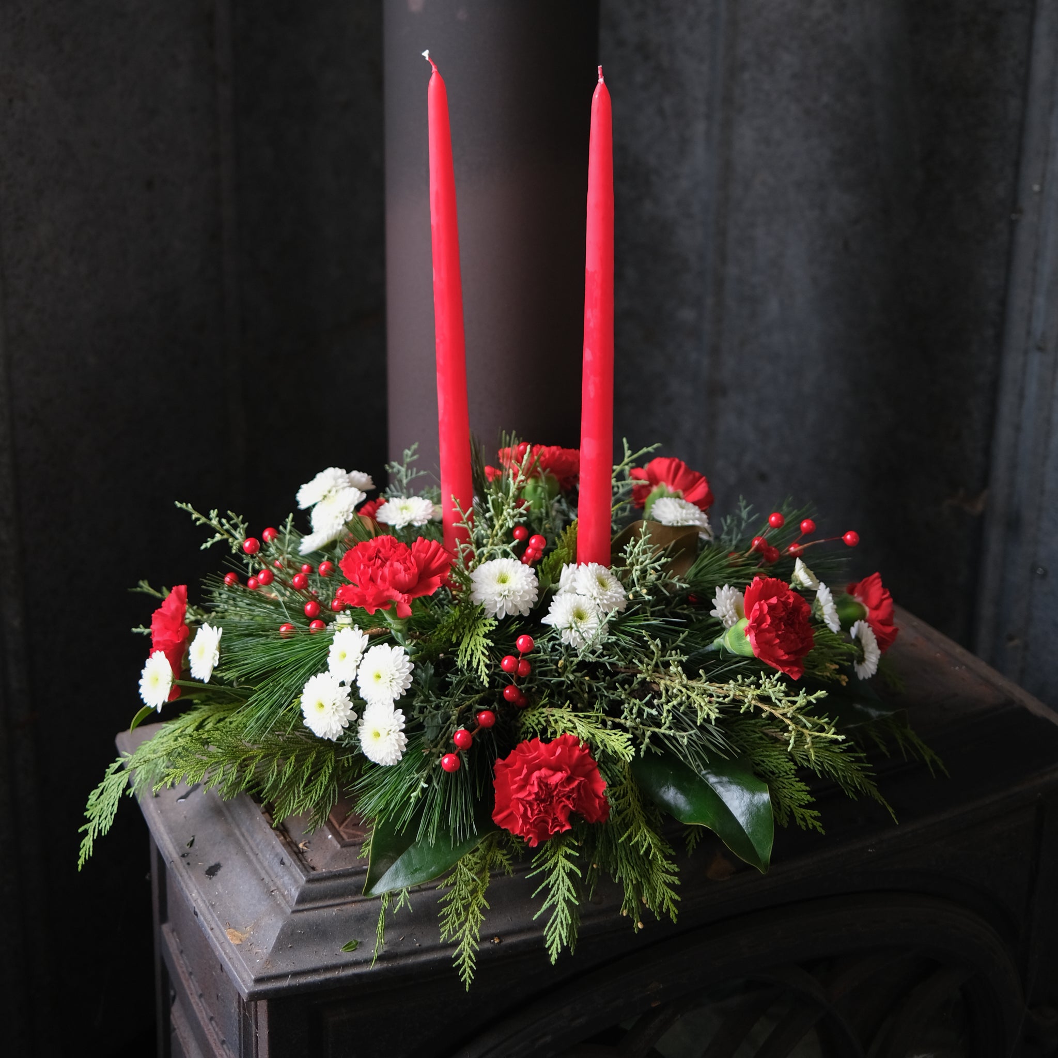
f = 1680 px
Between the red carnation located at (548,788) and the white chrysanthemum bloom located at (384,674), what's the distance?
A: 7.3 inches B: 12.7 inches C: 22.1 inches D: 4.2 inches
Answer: D
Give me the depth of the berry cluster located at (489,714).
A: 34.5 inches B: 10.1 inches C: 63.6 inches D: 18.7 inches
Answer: A
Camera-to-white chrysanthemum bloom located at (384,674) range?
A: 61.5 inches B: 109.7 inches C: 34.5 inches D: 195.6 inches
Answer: C
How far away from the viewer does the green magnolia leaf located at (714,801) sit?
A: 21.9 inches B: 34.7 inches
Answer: B
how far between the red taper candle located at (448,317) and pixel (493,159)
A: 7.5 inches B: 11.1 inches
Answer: B
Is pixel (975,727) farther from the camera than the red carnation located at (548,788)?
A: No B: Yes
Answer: B
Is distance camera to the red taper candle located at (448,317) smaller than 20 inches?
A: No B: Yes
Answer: A
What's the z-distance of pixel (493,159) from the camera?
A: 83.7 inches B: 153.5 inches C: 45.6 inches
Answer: C
